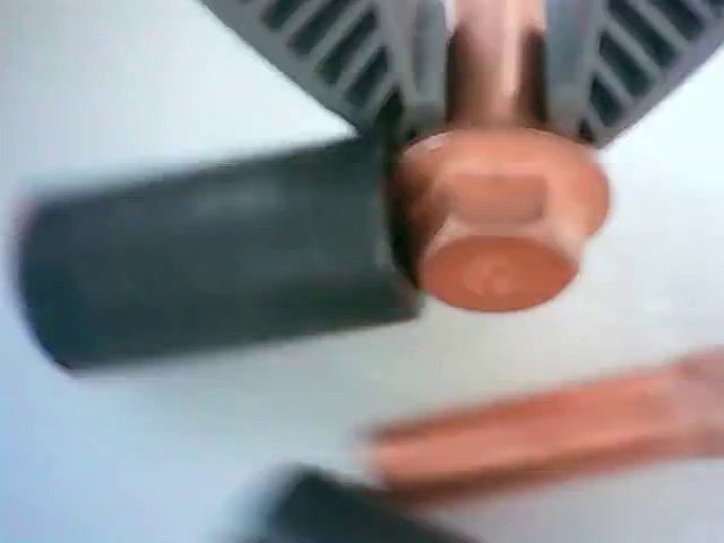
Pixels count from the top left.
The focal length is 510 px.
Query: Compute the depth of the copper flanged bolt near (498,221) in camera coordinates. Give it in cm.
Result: 7.9 cm
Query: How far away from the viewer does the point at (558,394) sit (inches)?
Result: 6.1 in
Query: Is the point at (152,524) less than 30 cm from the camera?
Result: Yep
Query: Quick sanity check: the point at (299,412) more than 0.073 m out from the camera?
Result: Yep
